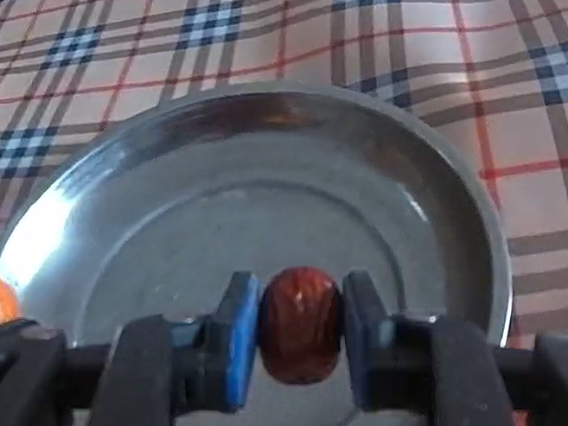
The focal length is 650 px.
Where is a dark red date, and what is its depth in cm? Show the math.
Pixel: (301, 307)
Edges: (299, 267), (299, 384)
Size in pixels = 384 - 267 = 117 px
Actual size ≈ 2.4 cm
Distance from the camera = focal length × actual size / size in pixels = 650 × 2.4 / 117 = 13.3 cm
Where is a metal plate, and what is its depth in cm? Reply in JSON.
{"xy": [201, 189], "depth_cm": 29.7}
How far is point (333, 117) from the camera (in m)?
0.288
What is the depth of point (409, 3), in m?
0.351
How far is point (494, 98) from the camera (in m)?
0.279
